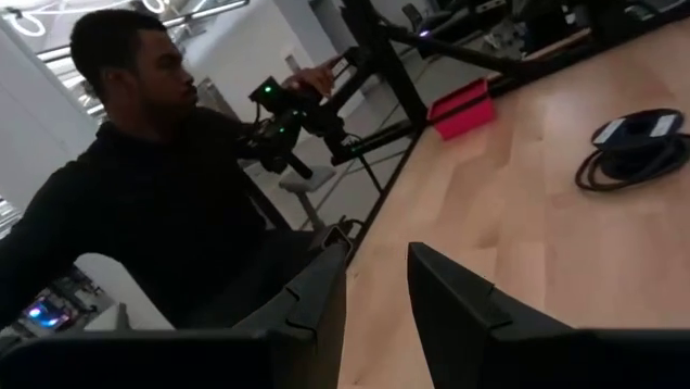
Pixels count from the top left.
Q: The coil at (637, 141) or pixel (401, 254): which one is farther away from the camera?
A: Pixel (401, 254).
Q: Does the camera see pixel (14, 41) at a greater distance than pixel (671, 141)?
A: Yes.
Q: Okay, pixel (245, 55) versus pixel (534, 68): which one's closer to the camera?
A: Pixel (534, 68).
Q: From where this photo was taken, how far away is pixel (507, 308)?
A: About 0.065 m.
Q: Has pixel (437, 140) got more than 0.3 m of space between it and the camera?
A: Yes.
